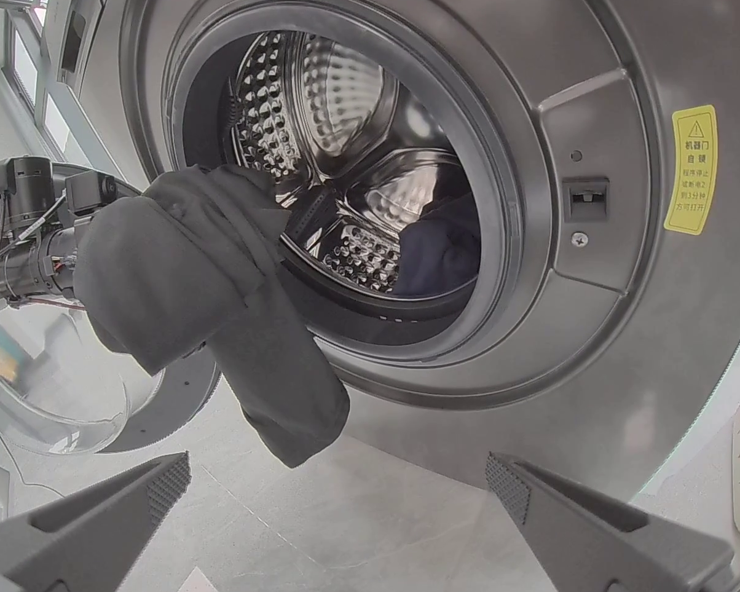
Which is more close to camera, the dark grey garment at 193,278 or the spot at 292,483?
the dark grey garment at 193,278

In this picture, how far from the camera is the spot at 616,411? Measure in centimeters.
approx. 19.9 cm

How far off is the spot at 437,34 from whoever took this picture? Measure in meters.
approx. 0.115 m

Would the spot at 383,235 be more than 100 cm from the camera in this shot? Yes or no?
no

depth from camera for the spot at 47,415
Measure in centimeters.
approx. 31.9 cm

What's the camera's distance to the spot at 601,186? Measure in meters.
approx. 0.124 m

